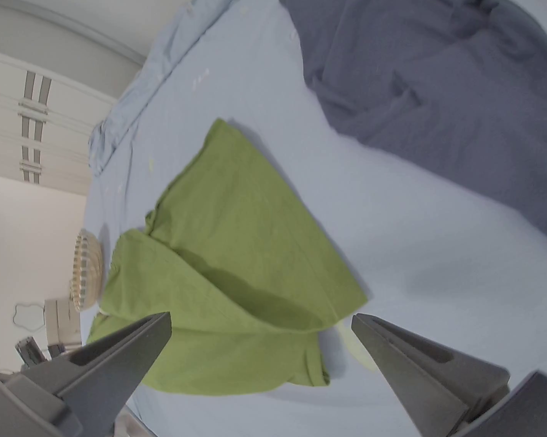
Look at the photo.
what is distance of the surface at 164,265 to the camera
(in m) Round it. Looks like 0.23 meters.
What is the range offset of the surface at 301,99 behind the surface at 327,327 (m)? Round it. It's 0.06 meters deeper.
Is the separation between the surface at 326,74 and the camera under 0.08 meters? No.
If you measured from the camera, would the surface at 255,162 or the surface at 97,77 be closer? Closer: the surface at 255,162
